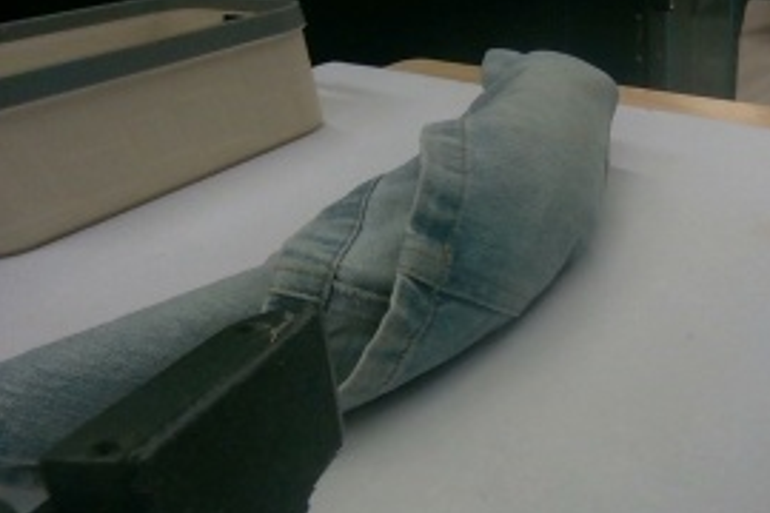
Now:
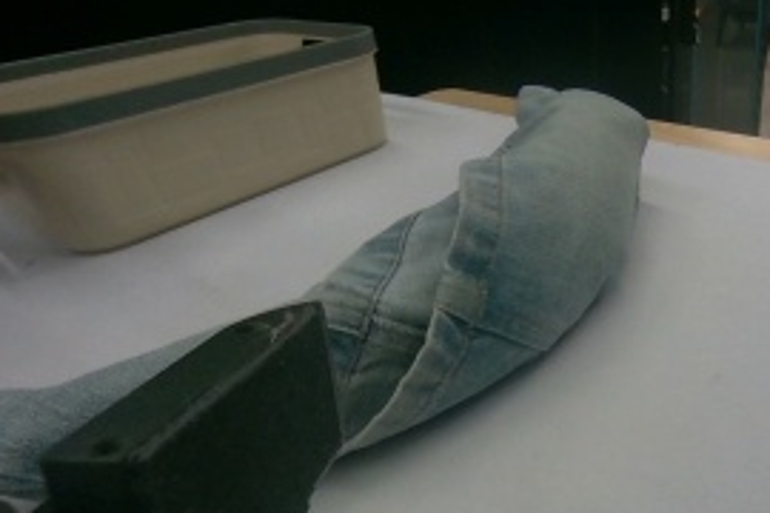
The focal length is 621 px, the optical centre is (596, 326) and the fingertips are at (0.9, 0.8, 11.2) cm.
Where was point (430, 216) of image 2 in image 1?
[391, 181]
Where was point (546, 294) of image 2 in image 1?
[513, 258]
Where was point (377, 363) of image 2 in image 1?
[341, 330]
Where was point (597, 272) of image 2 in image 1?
[566, 235]
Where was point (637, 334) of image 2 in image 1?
[610, 298]
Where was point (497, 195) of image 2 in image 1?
[460, 157]
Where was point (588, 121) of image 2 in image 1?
[555, 82]
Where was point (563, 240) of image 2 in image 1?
[529, 203]
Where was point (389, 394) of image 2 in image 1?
[354, 362]
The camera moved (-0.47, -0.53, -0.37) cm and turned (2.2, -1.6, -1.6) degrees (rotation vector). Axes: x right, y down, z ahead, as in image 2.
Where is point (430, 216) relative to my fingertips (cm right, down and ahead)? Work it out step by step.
Same point in image 1: (391, 181)
Lens distortion: small
Without the rotation = (391, 181) rotated by (-2.2, 1.6, 1.6) degrees = (415, 202)
Shift in x = 415 − 430 = -15 px
Pixels from centre = 415 − 596 = -181 px
Depth = (focal length × move right − pixels from centre × move ahead) ÷ shift = (621 × (-0.47) − (-181) × (-0.37)) ÷ (-15) = (-291.87 − 66.97) ÷ (-15) = -358.84 ÷ (-15) = 23.9 cm
Right of the camera = (x − centre x) × depth ÷ focal length = (430 − 596) × 23.9 ÷ 621 = -6.4 cm
Down from the camera = (y − centre y) × depth ÷ focal length = (216 − 326) × 23.9 ÷ 621 = -4.2 cm
From the fingertips = (right, down, depth) − fingertips = (-6.4, -4.2, 23.9) − (0.9, 0.8, 11.2) = (-7.3, -5.0, 12.7) cm
Between the fingers? no
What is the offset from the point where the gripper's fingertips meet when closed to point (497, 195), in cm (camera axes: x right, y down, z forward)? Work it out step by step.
Same point in image 1: (460, 157)
Lens distortion: small
Without the rotation = (460, 157) rotated by (-2.2, 1.6, 1.6) degrees = (484, 180)
Shift in y = 180 − 195 = -15 px
Pixels from centre = 180 − 326 = -146 px
Depth = (focal length × move down − pixels from centre × move ahead) ÷ shift = (621 × (-0.53) − (-146) × (-0.37)) ÷ (-15) = (-329.13 − 54.02) ÷ (-15) = -383.15 ÷ (-15) = 25.5 cm
Right of the camera = (x − centre x) × depth ÷ focal length = (497 − 596) × 25.5 ÷ 621 = -4.1 cm
Down from the camera = (y − centre y) × depth ÷ focal length = (195 − 326) × 25.5 ÷ 621 = -5.4 cm
From the fingertips = (right, down, depth) − fingertips = (-4.1, -5.4, 25.5) − (0.9, 0.8, 11.2) = (-5.0, -6.2, 14.3) cm
Between the fingers? no
